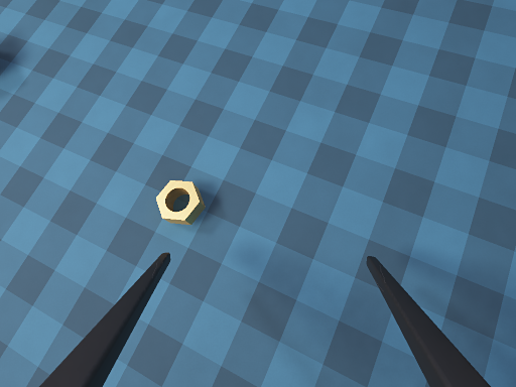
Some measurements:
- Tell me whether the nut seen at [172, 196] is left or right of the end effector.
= left
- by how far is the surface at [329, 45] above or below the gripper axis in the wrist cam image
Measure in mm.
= up 114
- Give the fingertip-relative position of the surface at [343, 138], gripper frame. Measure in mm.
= right 51, up 51, forward 74
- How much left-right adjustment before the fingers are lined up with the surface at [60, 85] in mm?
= left 175
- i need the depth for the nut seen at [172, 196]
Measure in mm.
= 208
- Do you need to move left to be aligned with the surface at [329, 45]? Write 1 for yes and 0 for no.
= 0
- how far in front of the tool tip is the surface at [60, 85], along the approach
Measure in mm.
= 128
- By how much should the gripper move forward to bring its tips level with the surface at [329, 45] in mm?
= 124
